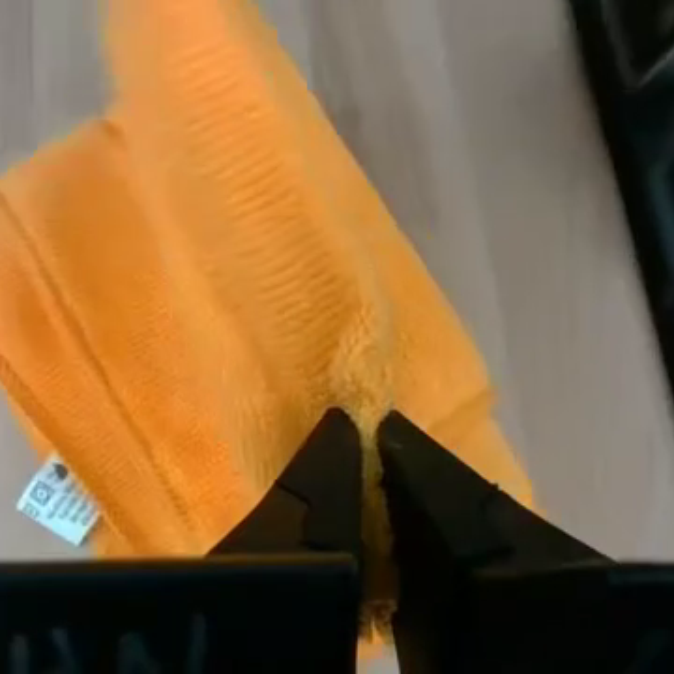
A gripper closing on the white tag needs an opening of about 16 mm.
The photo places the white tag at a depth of 171 mm.
